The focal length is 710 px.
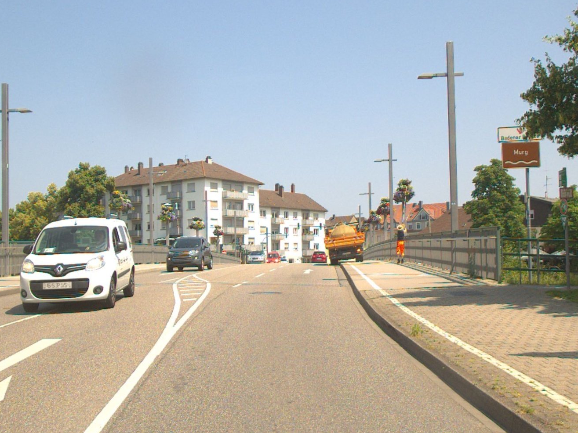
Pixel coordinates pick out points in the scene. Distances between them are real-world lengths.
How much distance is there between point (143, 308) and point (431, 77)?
13.4 metres

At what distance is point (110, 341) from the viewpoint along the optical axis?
9.26 meters

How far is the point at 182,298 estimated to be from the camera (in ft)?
50.5

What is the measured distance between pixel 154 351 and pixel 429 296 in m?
6.96

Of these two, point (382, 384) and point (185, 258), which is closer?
point (382, 384)

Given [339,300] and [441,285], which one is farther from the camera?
[441,285]

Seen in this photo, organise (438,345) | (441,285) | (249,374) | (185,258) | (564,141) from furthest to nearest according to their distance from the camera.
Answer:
1. (185,258)
2. (441,285)
3. (564,141)
4. (438,345)
5. (249,374)

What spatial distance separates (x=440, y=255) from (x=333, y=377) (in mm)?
18743

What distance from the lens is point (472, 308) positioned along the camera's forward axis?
11.8 metres

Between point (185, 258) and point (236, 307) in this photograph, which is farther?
point (185, 258)

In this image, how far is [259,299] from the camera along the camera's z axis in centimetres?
1544

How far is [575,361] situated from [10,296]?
15278mm

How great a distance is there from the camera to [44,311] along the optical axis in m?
13.5

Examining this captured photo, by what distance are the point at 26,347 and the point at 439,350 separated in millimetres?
5155

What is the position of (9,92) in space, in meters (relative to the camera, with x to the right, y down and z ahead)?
(-10.71, -4.51, 26.93)

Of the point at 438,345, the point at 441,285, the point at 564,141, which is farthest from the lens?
the point at 441,285

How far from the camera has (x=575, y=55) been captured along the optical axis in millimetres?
14810

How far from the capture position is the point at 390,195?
147 feet

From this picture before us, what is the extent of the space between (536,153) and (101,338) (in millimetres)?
11826

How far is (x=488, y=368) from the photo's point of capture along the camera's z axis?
711 cm

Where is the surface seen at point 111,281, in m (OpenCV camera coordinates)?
(-3.53, 1.23, 14.03)

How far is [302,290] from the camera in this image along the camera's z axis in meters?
17.9

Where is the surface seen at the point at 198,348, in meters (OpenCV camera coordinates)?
(-1.14, 1.59, 8.92)
